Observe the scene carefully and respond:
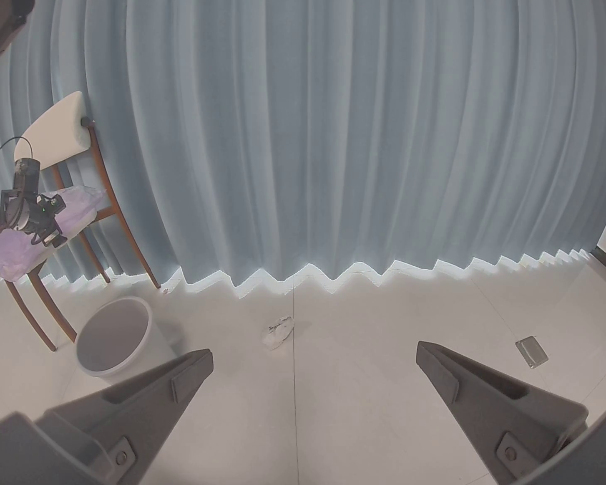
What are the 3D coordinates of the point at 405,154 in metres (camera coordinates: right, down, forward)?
(0.299, -0.261, 0.573)

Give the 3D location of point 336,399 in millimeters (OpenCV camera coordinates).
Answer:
(82, 402, 476)

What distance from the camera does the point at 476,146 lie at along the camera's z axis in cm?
55.5

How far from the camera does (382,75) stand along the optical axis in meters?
0.48

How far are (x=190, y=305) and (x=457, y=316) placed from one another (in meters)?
1.00

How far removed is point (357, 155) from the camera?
589 millimetres

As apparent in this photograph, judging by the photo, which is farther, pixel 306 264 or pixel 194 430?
pixel 306 264

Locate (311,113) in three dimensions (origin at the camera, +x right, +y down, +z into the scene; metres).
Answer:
(0.019, -0.365, 0.562)

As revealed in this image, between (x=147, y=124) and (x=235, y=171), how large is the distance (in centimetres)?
30.6

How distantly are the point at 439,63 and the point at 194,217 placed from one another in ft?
3.04

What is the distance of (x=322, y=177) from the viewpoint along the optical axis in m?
0.66

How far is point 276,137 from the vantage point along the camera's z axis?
56.0 centimetres

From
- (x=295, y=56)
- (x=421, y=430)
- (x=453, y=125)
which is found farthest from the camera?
(x=453, y=125)

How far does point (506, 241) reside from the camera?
744 millimetres

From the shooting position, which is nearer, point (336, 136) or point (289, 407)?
point (289, 407)

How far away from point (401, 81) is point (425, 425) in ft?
2.98

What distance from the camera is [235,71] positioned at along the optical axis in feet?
1.64

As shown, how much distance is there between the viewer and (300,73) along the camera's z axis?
0.50 metres

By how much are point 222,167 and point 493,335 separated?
104.7cm

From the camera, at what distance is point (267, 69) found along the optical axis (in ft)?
1.47

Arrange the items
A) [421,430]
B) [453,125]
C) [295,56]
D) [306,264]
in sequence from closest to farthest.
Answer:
1. [421,430]
2. [295,56]
3. [453,125]
4. [306,264]

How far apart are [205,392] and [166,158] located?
69.5cm
